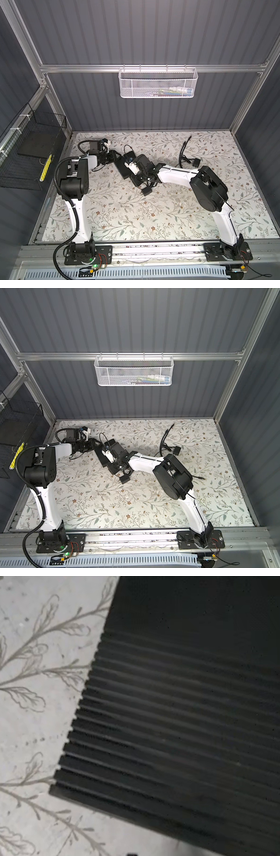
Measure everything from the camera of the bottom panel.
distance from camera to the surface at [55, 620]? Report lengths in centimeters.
15 centimeters
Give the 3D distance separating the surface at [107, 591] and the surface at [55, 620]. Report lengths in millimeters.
23 millimeters
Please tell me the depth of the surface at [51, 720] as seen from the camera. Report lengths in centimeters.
14 centimeters
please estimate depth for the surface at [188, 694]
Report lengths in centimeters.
10 centimeters
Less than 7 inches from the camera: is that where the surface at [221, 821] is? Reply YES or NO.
YES
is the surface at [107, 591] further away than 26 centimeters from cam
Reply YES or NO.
NO
